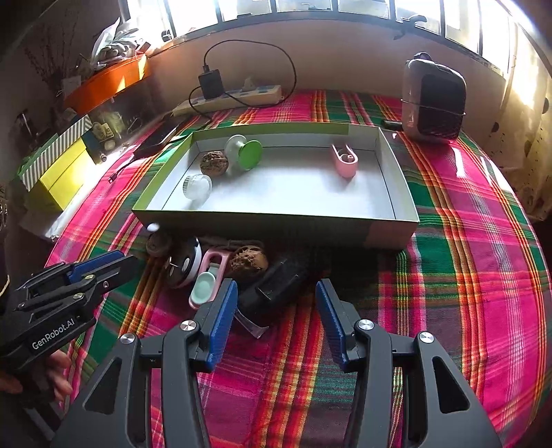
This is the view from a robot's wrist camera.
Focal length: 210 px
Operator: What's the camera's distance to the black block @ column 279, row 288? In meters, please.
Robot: Its depth is about 0.122 m.
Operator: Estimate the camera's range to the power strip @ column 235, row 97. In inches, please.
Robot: That's 14.9 in.
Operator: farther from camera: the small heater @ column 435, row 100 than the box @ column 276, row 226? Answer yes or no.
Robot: yes
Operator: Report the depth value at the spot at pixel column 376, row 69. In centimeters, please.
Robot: 35.0 cm, roughly.
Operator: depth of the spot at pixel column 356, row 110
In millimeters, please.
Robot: The camera is 332 mm from the spot at pixel column 356, row 110.
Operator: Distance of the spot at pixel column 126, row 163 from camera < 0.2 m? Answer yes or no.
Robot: no
